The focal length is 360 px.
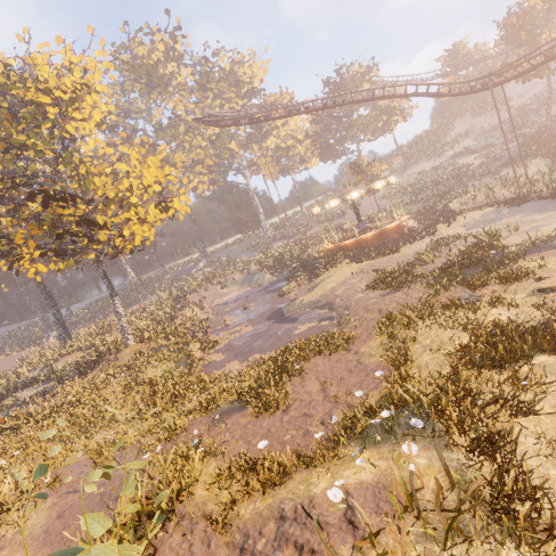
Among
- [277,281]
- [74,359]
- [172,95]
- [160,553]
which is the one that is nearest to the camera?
[160,553]

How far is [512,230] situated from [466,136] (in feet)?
170

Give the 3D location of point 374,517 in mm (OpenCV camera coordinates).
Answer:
(1395, 3530, 5361)

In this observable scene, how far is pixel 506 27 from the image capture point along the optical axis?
4511 centimetres

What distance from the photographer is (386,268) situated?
69.3 ft

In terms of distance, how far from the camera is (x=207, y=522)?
647 centimetres

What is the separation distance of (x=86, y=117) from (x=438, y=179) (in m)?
44.1

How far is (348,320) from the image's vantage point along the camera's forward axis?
645 inches

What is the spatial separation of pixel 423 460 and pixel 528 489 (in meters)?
1.44

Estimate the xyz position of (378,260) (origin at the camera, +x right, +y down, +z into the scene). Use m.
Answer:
(6.87, -1.16, 26.11)

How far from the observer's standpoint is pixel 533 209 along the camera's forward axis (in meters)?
24.2

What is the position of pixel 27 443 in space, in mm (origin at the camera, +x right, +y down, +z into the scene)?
(-10921, 7246, 14677)

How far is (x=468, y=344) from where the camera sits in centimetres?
951

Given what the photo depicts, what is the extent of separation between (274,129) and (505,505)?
65.1m

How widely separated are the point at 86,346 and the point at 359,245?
26.3 metres

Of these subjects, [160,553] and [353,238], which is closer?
[160,553]

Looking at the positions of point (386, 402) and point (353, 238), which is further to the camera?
point (353, 238)

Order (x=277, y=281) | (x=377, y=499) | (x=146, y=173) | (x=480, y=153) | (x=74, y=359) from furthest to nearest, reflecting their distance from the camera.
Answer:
(x=480, y=153) > (x=277, y=281) > (x=74, y=359) > (x=146, y=173) > (x=377, y=499)

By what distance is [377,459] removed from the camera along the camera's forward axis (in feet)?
21.5

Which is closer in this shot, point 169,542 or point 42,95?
point 169,542

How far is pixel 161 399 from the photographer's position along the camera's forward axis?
14975 mm

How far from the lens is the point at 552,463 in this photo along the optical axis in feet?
19.2

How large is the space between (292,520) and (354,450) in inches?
72.4
